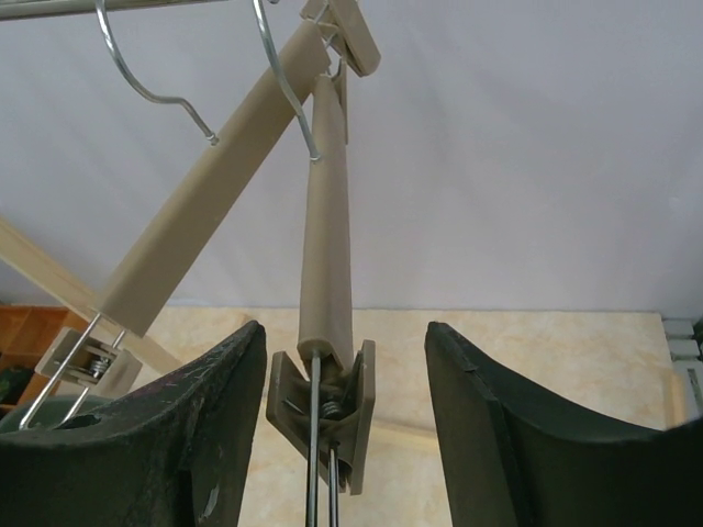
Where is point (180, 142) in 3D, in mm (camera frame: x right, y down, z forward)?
(-187, -133, 522)

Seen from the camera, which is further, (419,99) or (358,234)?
(358,234)

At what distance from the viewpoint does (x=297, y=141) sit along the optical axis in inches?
19.63

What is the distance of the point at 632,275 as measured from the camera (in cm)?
57.2

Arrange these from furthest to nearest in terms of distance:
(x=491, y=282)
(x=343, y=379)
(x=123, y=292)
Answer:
(x=491, y=282) → (x=123, y=292) → (x=343, y=379)

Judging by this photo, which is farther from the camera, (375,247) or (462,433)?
(375,247)

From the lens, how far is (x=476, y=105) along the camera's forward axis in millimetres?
425

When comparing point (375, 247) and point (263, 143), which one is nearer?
point (263, 143)

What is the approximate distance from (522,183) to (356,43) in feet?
0.88

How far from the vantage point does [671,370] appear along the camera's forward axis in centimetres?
57.2

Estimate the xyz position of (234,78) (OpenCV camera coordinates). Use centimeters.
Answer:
(-10.9, -17.3, 44.6)

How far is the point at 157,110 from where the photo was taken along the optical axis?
49.1 cm

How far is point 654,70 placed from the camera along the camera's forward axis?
1.220ft

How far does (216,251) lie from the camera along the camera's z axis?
2.246 ft

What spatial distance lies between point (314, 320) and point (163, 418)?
67 mm

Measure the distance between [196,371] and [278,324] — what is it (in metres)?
0.66

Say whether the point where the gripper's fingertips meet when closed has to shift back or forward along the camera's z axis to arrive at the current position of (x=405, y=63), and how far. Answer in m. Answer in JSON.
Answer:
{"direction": "forward", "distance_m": 0.253}

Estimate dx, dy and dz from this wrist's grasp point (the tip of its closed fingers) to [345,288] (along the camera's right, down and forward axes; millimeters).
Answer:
(-1, -13, 7)

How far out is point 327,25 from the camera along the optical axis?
27.4 centimetres

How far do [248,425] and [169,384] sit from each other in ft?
0.13

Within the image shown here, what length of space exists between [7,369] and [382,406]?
0.60 metres

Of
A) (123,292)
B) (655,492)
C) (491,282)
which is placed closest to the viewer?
(655,492)

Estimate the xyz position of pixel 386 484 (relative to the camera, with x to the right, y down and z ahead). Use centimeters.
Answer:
(4.2, 26.9, 57.3)

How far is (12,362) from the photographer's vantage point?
76.2cm

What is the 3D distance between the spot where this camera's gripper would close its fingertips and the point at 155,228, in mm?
113

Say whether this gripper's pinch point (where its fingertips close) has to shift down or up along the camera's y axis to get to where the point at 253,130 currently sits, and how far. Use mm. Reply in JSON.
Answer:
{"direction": "up", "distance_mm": 89}

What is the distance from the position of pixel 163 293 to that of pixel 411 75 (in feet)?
0.97
